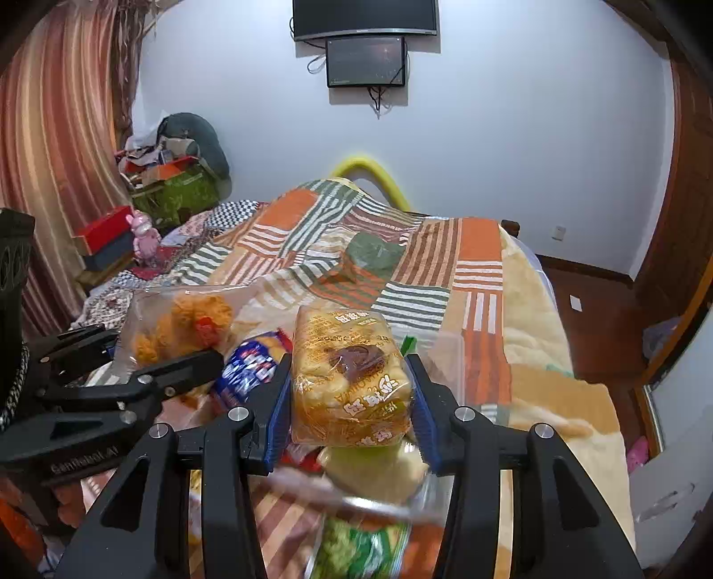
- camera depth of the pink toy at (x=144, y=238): 86.2 centimeters
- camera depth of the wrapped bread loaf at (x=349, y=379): 9.2 centimeters
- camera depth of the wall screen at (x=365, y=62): 98.1 centimeters
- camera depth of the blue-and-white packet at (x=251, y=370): 21.2 centimeters
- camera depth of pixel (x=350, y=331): 11.0 centimeters
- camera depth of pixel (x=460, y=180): 133.5 centimeters
